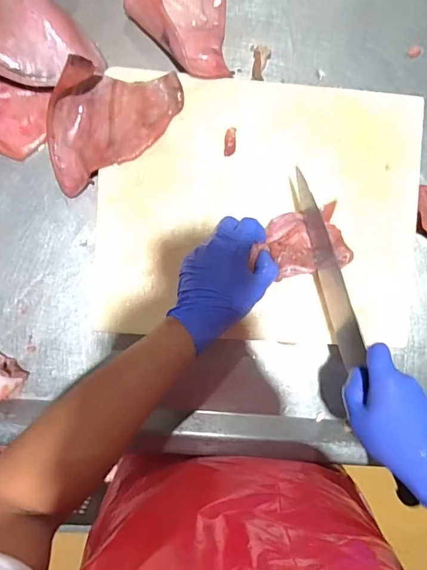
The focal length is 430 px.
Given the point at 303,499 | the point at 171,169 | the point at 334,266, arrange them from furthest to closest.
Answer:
the point at 171,169
the point at 334,266
the point at 303,499

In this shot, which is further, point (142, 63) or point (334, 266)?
point (142, 63)

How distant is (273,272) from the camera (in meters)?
0.47

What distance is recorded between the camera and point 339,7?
55.0 centimetres

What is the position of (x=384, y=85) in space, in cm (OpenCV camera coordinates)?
(21.2, -24.4, 54.2)

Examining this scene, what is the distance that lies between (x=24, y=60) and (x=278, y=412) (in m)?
0.49

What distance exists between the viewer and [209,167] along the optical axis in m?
0.51

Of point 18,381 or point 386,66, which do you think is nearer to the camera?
point 18,381

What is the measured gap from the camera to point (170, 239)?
50.6cm

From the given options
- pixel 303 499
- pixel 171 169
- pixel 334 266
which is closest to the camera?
pixel 303 499

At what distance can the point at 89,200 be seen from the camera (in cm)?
52.1

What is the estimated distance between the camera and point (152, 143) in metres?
0.50

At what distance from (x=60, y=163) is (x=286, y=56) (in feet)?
0.98

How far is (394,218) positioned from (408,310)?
11.6 centimetres

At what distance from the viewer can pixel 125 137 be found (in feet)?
1.63

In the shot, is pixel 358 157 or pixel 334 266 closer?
pixel 334 266

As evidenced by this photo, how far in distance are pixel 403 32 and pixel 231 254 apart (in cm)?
37.2

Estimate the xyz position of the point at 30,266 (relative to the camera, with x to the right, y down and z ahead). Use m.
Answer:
(-0.216, -0.019, 0.522)

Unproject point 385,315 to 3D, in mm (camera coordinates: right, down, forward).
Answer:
(220, 41, 533)

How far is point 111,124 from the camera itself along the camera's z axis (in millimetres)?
499

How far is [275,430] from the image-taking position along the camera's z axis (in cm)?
51.0

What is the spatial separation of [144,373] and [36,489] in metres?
0.12

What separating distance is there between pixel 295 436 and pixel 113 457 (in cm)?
23.7
